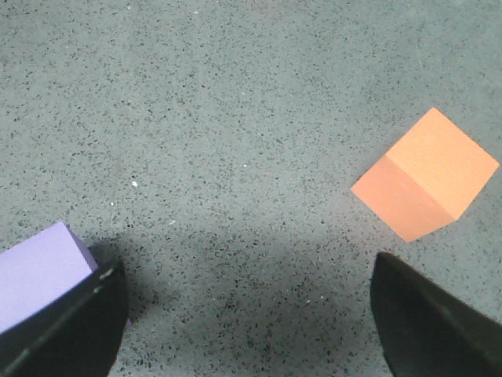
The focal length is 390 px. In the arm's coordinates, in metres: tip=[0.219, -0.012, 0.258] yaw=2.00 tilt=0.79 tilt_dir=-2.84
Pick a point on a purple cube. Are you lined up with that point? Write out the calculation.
Purple cube: pixel (39, 271)
Where the gripper would land if lowered vertically: (229, 322)
Gap right in the image ≈ -0.098 m
Gap up in the image ≈ 0.021 m
Image right, in the arm's axes = (cos(yaw), sin(yaw)) = (cos(2.00), sin(2.00)) = (-0.416, 0.909)
Image up, in the arm's axes = (-sin(yaw), cos(yaw)) = (-0.909, -0.416)
Move = gap right × image right + gap up × image up = -0.098 × (-0.416, 0.909) + 0.021 × (-0.909, -0.416) = (0.022, -0.098) m
Goal = tip + move = (0.219, -0.012) + (0.022, -0.098) = (0.241, -0.110) m
Length of the move = √(0.022² + (-0.098)²) = 0.100 m
Lined up (within 0.02 m)? 0.100 ≥ 0.02, so no
